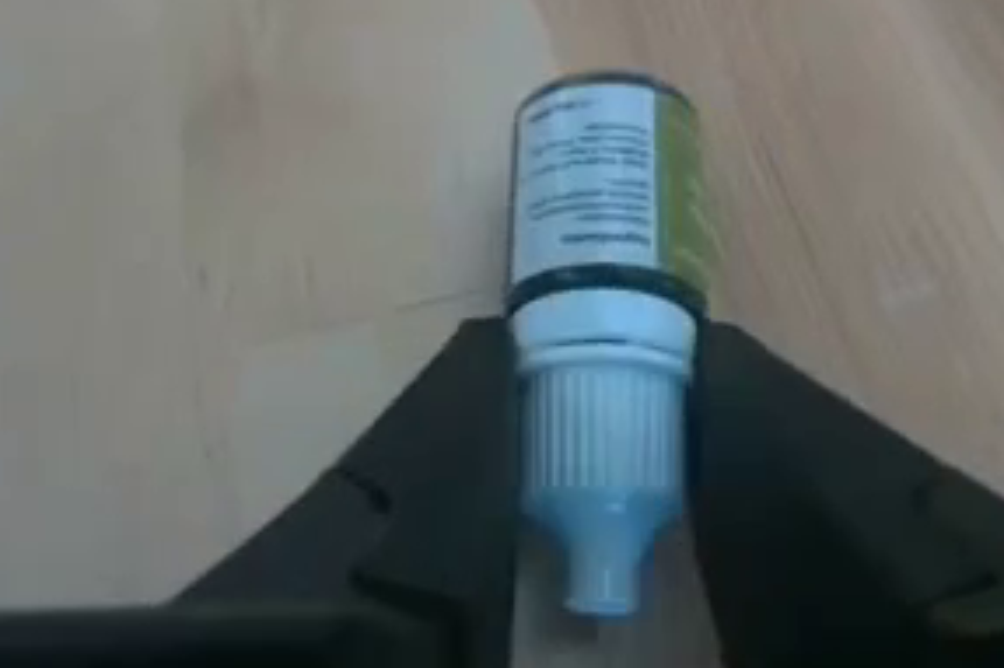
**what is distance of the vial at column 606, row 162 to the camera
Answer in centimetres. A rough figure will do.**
Roughly 10 cm

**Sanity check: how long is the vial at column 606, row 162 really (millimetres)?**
Roughly 49 mm

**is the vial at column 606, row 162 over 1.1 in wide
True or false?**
False

